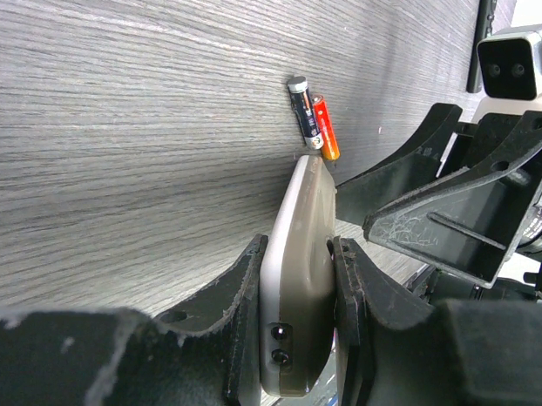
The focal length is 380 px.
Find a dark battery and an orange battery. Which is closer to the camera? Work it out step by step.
Dark battery: pixel (301, 100), depth ≈ 19.7 cm
Orange battery: pixel (335, 153), depth ≈ 23.3 cm
Depths: 19.7 < 23.3
Answer: dark battery
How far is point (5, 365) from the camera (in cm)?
3.0
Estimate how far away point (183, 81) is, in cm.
14.3
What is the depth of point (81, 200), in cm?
12.1
